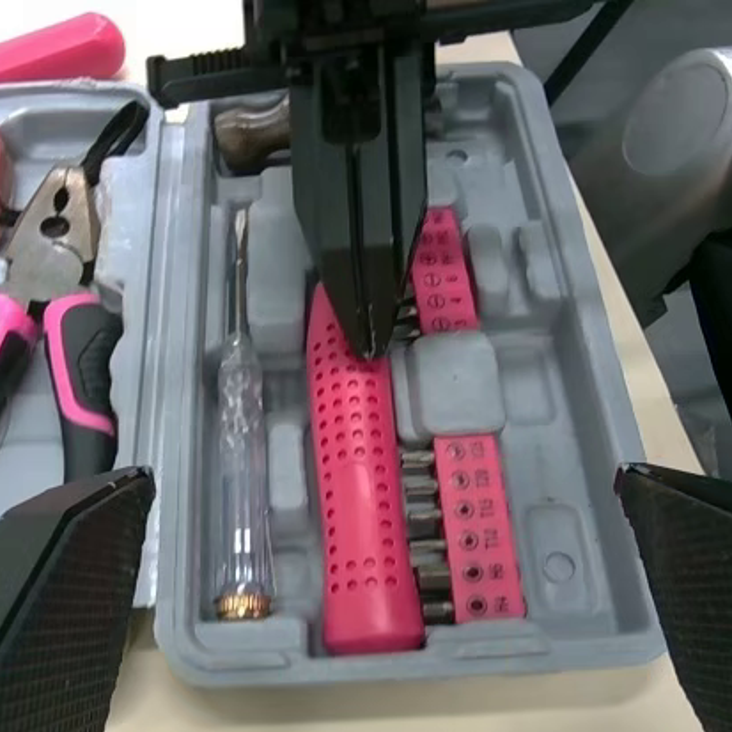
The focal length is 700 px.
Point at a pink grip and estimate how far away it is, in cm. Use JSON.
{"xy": [373, 610], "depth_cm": 15.1}
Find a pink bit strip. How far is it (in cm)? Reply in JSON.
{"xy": [84, 417], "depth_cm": 18.2}
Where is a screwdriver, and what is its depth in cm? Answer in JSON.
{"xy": [241, 594], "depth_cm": 16.1}
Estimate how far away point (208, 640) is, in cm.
15.4
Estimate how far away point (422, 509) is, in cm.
17.2
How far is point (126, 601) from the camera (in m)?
0.090
